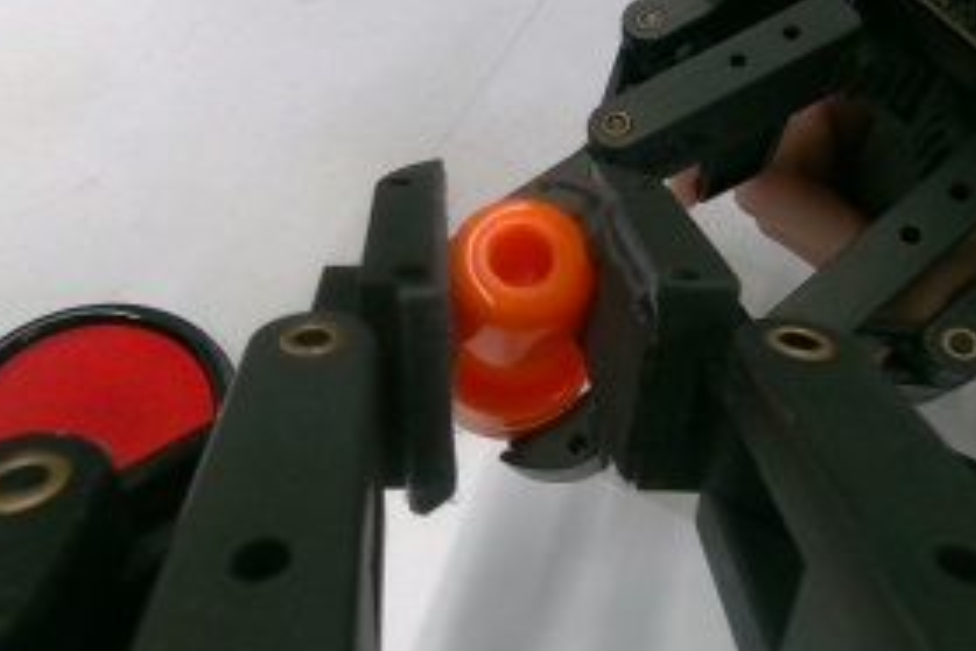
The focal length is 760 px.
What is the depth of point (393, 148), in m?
0.269
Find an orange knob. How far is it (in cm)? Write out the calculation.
Position in the image: (519, 264)
Opposite edges: (522, 201), (522, 428)
Apparent span = 428 − 201 = 227 px
Real span ≈ 3.1 cm
Depth = focal length × real span / apparent span = 760 × 3.1 / 227 = 10.4 cm
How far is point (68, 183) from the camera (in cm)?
23.4
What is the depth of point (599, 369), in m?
0.095
